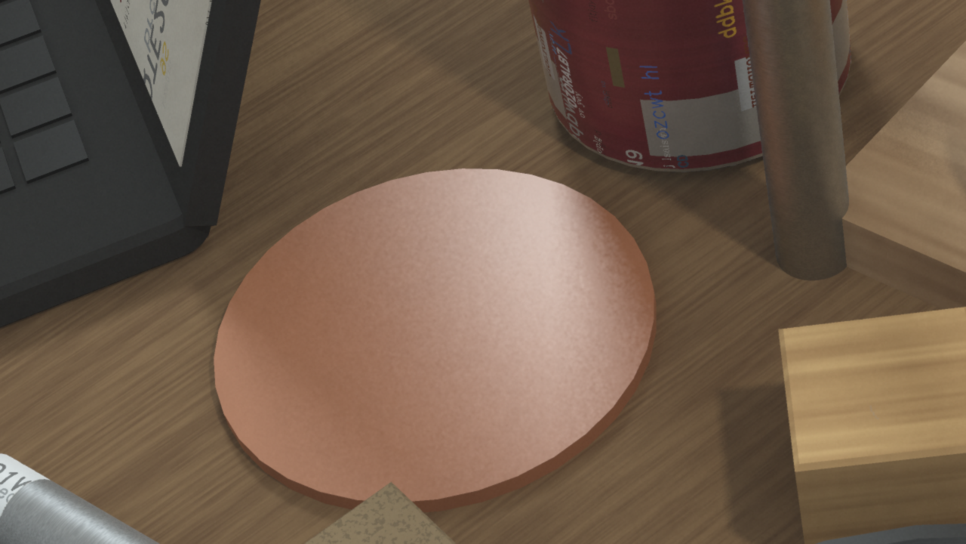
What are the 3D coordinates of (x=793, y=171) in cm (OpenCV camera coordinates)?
(6.6, -2.1, 48.8)

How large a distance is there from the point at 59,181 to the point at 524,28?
0.124m

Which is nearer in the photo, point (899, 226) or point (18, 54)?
point (899, 226)

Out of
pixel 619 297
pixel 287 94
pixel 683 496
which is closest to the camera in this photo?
pixel 683 496

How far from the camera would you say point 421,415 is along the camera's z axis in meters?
0.499

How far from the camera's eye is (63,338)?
0.542m

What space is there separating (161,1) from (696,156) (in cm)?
13.4

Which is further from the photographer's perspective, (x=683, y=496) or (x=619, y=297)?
(x=619, y=297)

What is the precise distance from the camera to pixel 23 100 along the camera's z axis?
1.922ft

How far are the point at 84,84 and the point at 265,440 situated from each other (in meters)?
0.132

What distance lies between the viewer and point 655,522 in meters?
0.472

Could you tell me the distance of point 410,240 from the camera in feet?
1.762

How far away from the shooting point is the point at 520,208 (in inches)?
21.18

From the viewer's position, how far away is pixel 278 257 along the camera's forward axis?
0.541 metres

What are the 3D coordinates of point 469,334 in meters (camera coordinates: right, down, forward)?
(-0.003, 0.014, 0.513)

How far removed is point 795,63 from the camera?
466 mm

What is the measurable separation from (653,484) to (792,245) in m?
0.065
